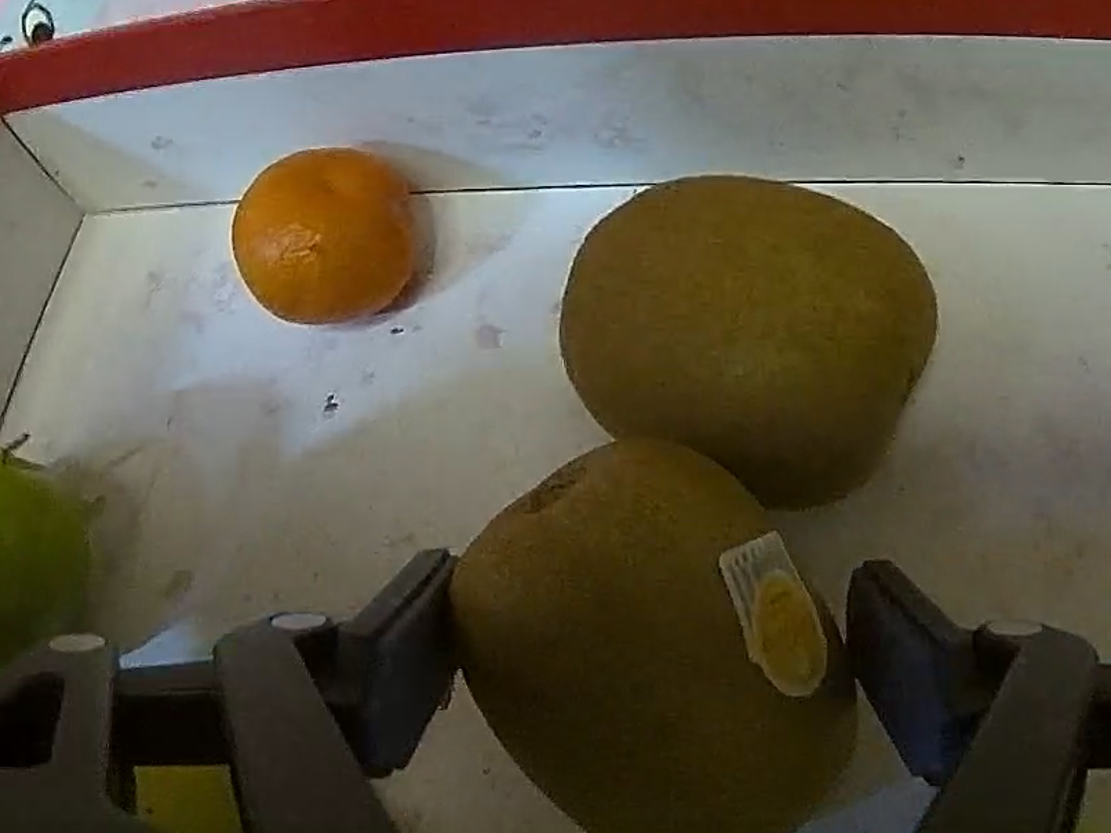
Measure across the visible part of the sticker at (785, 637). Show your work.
True size ≈ 2.0 cm
Edge pixels: (752, 541), (805, 696)
Size in the image = √((805 − 752)² + (696 − 541)²) = 164 px
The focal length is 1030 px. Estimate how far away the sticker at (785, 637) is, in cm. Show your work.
Depth = focal length × true size ÷ size in the image = 1030 × 2.0 ÷ 164 = 12.6 cm
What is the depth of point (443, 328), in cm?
23.2
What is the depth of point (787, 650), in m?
0.116
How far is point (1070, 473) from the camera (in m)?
0.192
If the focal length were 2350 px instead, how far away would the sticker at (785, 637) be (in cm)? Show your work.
Depth = focal length × true size ÷ size in the image = 2350 × 2.0 ÷ 164 = 28.7 cm
